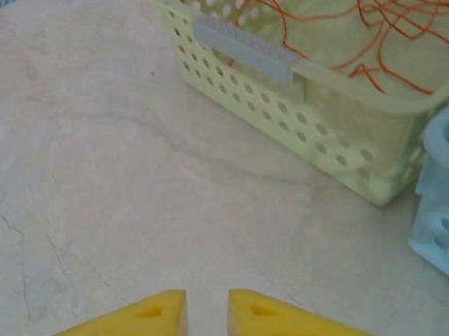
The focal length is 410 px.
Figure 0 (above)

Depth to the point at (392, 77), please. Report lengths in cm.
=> 30.8
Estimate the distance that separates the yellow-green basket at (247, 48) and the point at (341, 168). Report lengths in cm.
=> 8.9
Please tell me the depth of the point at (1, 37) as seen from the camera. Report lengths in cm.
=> 43.9
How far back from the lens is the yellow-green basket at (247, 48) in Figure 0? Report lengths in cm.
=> 21.7
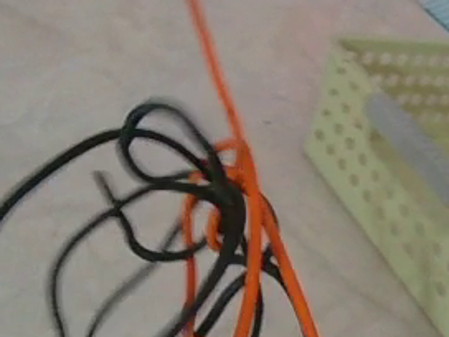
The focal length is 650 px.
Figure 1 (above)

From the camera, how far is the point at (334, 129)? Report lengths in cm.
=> 39.3
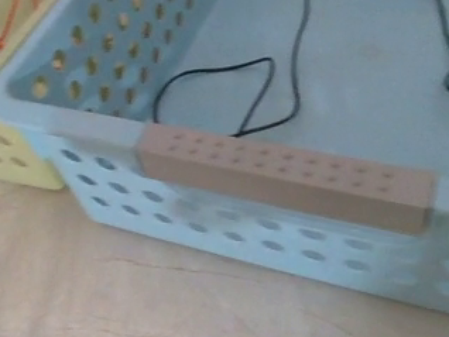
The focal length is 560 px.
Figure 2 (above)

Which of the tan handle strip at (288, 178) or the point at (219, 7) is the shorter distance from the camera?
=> tan handle strip at (288, 178)
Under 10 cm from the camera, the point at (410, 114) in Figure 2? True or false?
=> false
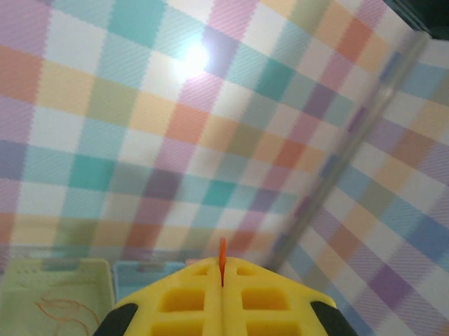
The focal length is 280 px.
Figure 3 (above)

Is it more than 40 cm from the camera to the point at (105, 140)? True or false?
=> true
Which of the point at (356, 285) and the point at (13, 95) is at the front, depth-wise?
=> point at (13, 95)
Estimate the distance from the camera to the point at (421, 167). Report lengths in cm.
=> 73.8
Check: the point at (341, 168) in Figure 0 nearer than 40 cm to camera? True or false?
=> true
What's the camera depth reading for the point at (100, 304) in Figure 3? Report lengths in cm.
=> 66.4
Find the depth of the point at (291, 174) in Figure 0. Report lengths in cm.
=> 26.3
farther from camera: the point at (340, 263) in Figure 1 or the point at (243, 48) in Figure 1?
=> point at (243, 48) in Figure 1
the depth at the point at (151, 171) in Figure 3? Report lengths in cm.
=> 68.8
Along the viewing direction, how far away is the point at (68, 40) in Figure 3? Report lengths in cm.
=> 48.7
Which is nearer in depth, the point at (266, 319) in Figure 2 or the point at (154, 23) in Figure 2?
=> point at (266, 319) in Figure 2
